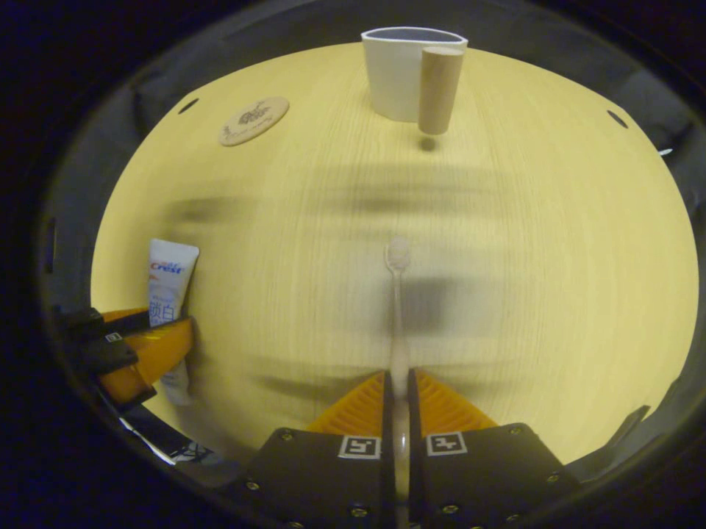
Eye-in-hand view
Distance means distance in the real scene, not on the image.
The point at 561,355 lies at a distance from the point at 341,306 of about 6.9 inches.
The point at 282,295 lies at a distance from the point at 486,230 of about 6.1 inches.
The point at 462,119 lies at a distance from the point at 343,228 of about 6.5 inches.
